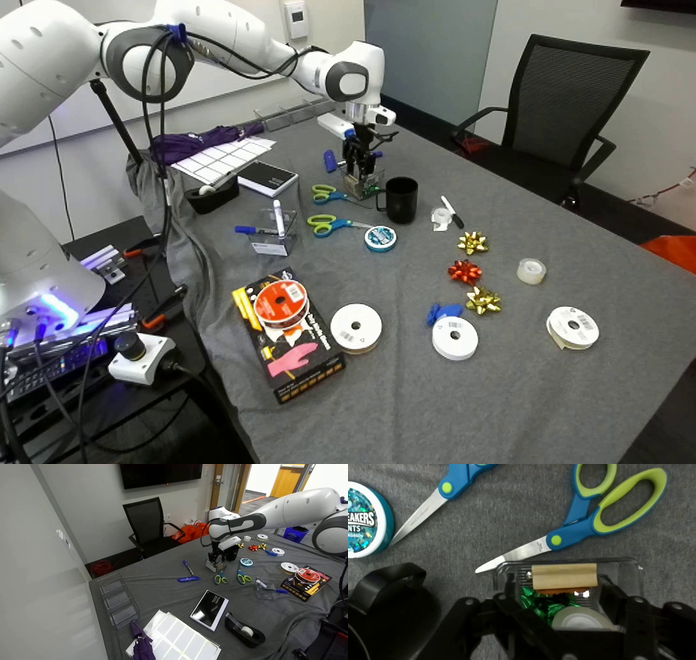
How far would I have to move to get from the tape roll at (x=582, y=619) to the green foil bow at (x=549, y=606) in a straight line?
Straight-line distance, the tape roll at (x=582, y=619) to the green foil bow at (x=549, y=606): 3 centimeters.

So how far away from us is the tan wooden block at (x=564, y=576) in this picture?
The tan wooden block at (x=564, y=576) is at a depth of 16 centimeters.

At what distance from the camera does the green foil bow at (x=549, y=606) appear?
In this image, the depth of the green foil bow at (x=549, y=606) is roughly 19 centimeters.

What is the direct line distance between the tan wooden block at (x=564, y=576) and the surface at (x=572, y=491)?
The straight-line distance between the tan wooden block at (x=564, y=576) and the surface at (x=572, y=491) is 9 centimeters.

